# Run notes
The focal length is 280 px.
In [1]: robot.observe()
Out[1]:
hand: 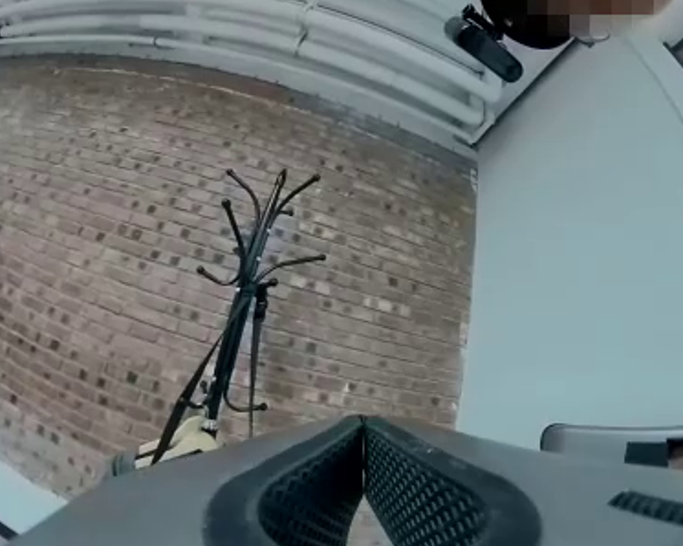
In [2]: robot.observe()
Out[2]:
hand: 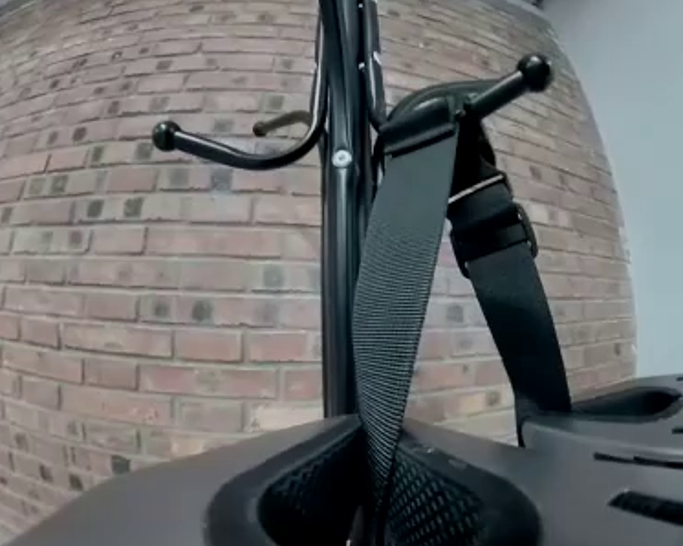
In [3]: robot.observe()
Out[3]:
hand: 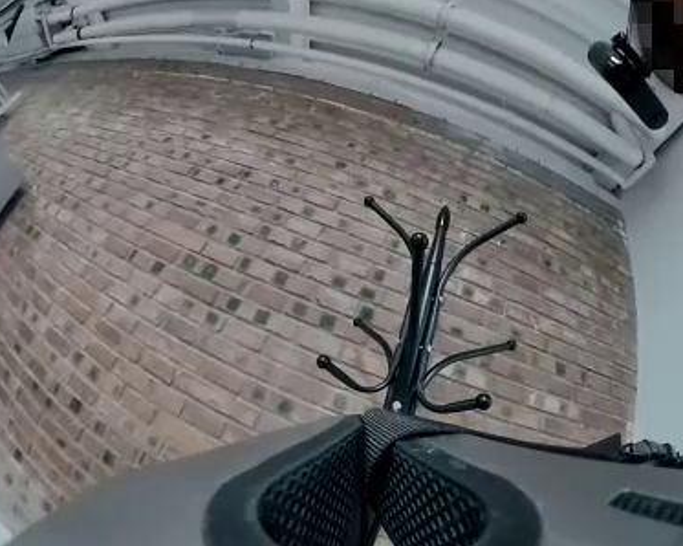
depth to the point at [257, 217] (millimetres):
834
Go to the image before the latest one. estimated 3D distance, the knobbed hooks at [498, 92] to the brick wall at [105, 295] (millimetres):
591
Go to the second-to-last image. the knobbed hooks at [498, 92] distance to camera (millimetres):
125
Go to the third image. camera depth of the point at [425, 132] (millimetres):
1078
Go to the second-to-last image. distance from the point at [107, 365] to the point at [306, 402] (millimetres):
356
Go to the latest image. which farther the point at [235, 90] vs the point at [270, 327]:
point at [235, 90]
